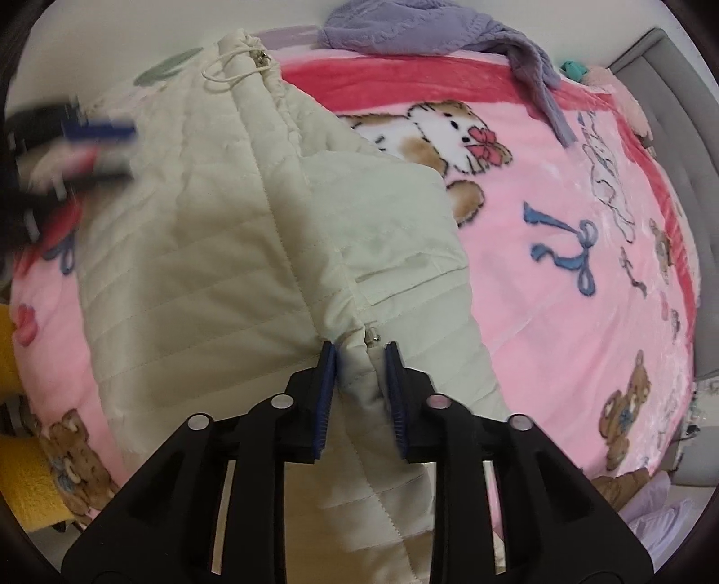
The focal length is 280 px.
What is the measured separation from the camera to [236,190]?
0.15 metres

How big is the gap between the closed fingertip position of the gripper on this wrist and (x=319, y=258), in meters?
0.06

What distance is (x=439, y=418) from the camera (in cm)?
7.1

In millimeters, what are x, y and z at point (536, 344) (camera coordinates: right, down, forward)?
(209, 69, 268)

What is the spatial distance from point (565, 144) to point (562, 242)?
24.1 cm

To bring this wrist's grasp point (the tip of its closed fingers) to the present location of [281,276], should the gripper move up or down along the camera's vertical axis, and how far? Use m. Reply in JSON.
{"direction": "up", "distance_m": 0.042}

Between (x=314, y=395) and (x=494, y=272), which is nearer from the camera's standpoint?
(x=314, y=395)

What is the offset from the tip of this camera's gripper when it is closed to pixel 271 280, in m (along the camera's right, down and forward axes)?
(-0.047, -0.039, 0.014)

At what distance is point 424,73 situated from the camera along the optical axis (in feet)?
1.06

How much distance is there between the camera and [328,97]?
11.22 inches

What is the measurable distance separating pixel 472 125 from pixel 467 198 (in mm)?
130

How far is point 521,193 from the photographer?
0.31m

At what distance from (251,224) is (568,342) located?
37.7cm

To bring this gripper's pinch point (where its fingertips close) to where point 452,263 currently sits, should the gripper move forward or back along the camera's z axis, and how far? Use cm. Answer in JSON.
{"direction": "forward", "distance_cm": 5.7}

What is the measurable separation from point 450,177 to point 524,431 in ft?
0.94

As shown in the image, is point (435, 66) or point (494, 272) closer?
point (494, 272)

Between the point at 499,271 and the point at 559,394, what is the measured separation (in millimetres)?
185

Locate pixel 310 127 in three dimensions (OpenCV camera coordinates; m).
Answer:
(-0.043, -0.144, 0.220)

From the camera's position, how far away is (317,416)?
0.07 meters

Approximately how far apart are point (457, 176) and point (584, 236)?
0.814 ft

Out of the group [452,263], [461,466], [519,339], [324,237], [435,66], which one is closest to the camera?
[461,466]

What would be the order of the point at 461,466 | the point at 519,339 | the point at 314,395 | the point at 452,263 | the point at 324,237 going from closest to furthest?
the point at 461,466 → the point at 314,395 → the point at 324,237 → the point at 452,263 → the point at 519,339

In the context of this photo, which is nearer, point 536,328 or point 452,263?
point 452,263

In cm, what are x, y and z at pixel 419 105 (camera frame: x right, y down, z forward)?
(8.2, -24.0, 30.5)

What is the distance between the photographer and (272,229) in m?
0.15

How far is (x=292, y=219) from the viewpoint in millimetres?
146

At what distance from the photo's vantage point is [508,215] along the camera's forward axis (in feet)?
0.96
